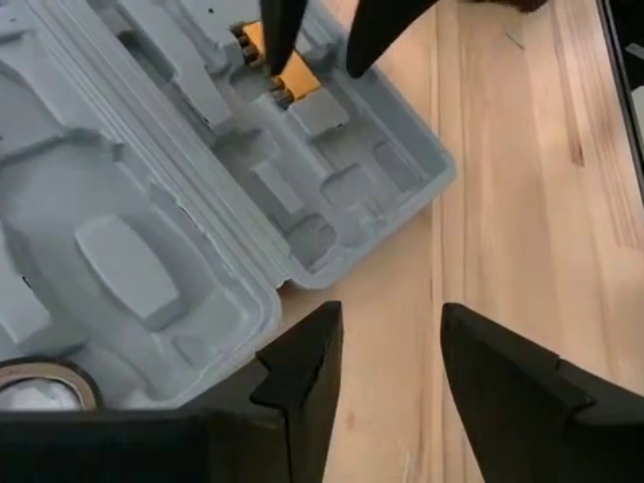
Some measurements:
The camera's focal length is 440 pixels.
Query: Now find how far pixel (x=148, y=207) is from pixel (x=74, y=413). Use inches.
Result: About 6 in.
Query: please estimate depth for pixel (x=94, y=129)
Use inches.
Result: About 7 in.
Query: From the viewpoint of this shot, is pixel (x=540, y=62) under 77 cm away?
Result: Yes.
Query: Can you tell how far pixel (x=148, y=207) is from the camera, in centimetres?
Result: About 19 cm.
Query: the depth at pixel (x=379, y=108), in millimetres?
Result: About 245 mm.
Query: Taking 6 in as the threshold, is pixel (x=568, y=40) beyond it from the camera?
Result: Yes.
